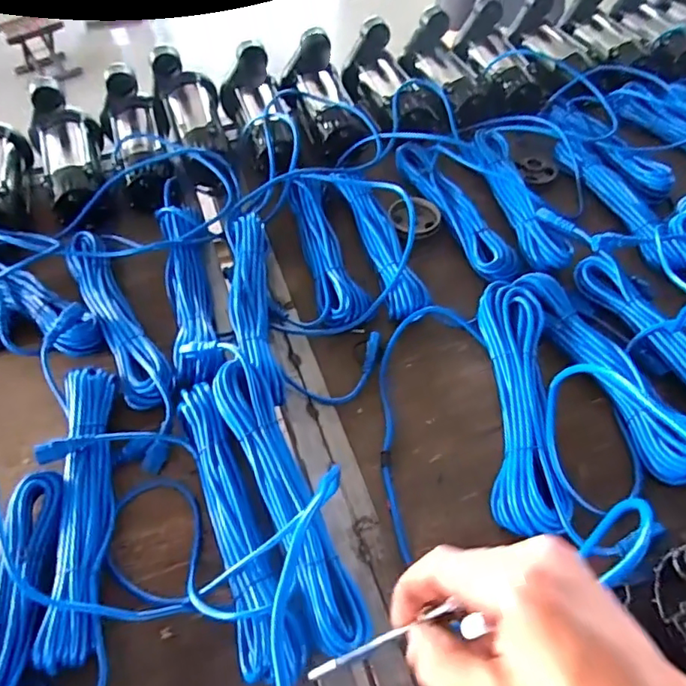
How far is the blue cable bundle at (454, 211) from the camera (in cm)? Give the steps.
Edge pixels: (400, 146), (510, 280)
Actual size ≈ 29.5 cm
Size in pixels = √((510 - 400)² + (280 - 146)²) = 173 px
Focal length ≈ 550 px
Depth = focal length · actual size / size in pixels = 550 · 29.5 / 173 = 93.8 cm
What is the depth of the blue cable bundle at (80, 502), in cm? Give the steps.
Edge pixels: (102, 369), (64, 668)
Actual size ≈ 34.4 cm
Size in pixels = √((102 - 64)² + (668 - 369)²) = 301 px
Depth = focal length · actual size / size in pixels = 550 · 34.4 / 301 = 62.9 cm
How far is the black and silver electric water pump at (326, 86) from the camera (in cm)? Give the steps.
Edge pixels: (300, 38), (348, 149)
Actual size ≈ 23.3 cm
Size in pixels = √((348 - 300)² + (149 - 38)²) = 121 px
Depth = focal length · actual size / size in pixels = 550 · 23.3 / 121 = 105.9 cm
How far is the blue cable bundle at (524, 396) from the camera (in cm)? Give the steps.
Edge pixels: (511, 282), (528, 536)
Actual size ≈ 33.2 cm
Size in pixels = √((528 - 511)² + (536 - 282)²) = 255 px
Depth = focal length · actual size / size in pixels = 550 · 33.2 / 255 = 71.6 cm
